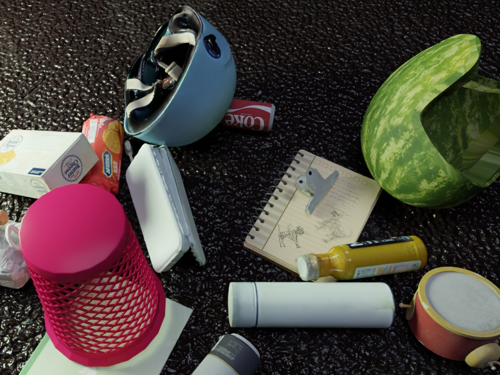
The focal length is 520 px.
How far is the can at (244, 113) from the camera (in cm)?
96.6
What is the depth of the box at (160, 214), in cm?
84.1
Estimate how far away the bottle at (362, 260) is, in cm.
77.7
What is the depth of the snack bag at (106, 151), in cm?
90.9
